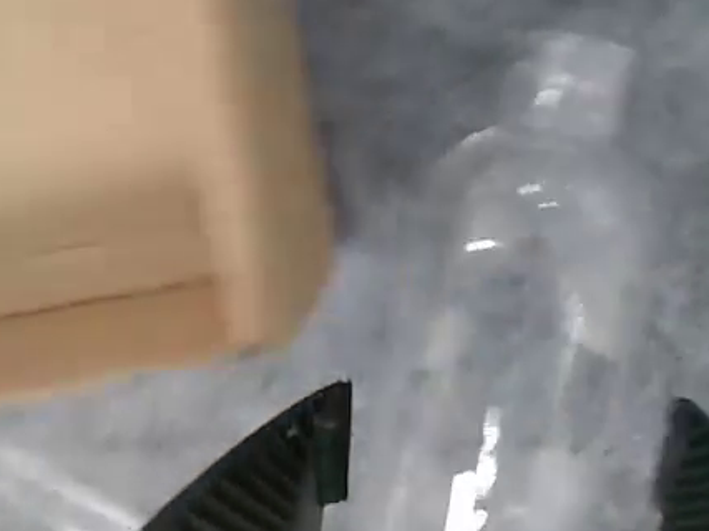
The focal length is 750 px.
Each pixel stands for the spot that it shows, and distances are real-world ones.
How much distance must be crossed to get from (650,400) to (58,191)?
0.426 feet

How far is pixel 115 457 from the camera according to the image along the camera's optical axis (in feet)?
0.556

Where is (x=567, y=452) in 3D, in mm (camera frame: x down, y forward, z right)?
(40, 155, 45)

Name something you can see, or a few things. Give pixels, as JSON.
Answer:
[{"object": "brown cardboard box", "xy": [77, 123]}, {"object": "uncapped clear plastic bottle", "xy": [532, 276]}]

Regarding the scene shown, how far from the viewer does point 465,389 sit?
6.09 inches

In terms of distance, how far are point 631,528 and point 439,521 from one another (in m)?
0.042

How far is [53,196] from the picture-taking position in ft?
0.536

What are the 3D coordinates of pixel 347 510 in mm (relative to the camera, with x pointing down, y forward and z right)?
(54, 165, -1)

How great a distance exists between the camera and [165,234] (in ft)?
0.526

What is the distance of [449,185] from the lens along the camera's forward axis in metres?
0.146

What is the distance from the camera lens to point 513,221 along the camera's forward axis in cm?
14.6

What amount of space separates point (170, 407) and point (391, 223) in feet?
0.205

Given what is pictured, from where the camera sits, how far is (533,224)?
0.146m

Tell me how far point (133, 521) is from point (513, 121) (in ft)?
0.395

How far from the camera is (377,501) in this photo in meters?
0.163
